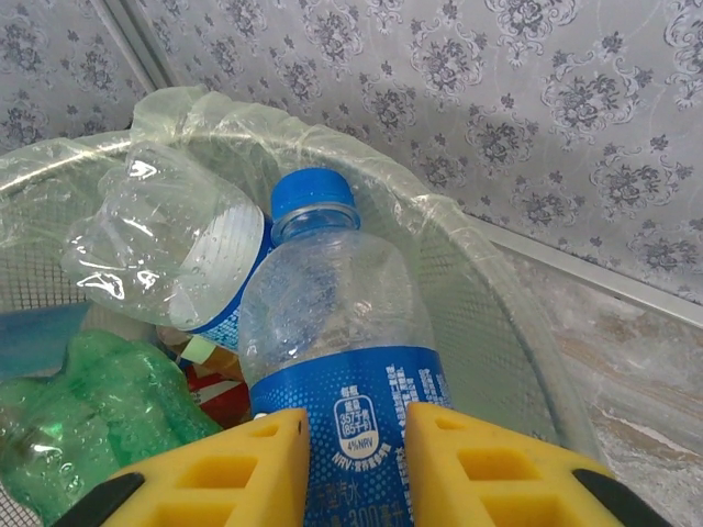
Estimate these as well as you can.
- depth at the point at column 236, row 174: 17 cm
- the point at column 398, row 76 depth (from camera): 40 cm
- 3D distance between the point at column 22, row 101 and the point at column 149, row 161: 48 cm
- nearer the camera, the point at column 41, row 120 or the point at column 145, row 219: the point at column 145, row 219
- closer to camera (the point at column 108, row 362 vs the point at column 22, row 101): the point at column 108, row 362
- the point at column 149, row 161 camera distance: 16 cm
